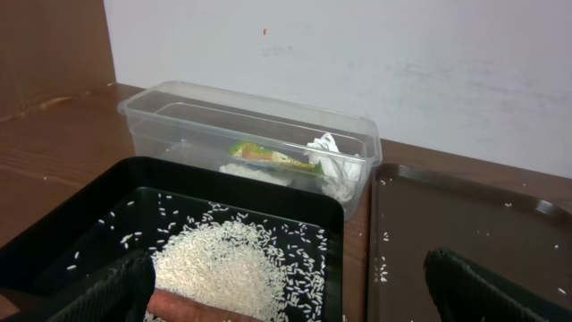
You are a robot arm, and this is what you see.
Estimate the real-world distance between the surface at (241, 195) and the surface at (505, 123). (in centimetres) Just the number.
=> 52.0
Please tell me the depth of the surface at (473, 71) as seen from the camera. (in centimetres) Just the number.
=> 51.6
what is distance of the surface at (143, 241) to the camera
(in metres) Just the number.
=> 0.299
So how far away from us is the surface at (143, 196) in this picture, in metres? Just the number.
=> 0.358
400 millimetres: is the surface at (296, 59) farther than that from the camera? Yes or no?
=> Yes
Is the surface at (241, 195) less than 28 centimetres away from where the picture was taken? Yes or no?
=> No
